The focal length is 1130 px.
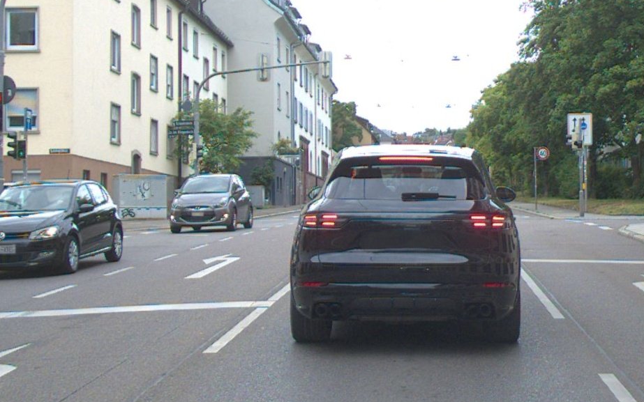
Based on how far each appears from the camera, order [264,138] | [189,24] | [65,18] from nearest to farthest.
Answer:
1. [65,18]
2. [189,24]
3. [264,138]

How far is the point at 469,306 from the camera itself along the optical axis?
9.42m

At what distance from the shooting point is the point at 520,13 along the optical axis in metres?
58.3

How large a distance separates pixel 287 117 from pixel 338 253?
71025 mm

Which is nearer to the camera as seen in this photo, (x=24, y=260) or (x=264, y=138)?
(x=24, y=260)

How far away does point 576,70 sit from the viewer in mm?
48140

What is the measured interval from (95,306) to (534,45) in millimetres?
46293

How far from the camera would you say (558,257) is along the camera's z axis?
63.2 feet

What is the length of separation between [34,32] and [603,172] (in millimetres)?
33568

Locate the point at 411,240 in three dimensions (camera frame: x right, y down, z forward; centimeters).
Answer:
(70, 30, 892)

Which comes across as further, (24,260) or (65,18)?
(65,18)

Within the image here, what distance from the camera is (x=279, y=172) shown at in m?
75.2

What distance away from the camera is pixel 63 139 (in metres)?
43.3

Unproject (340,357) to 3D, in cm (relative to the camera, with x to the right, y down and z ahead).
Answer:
(16, 120, 923)

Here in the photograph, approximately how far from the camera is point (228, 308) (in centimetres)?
1246

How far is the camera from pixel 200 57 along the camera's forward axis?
65.6 metres

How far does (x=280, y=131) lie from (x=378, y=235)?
2656 inches

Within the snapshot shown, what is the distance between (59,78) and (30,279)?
26.5 m

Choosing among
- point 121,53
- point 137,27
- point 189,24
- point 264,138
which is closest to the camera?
point 121,53

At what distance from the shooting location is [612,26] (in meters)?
47.7

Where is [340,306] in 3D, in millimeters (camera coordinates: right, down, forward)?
(157, 804, 9061)

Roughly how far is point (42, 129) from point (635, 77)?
78.2ft

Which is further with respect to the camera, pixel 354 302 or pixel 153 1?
pixel 153 1
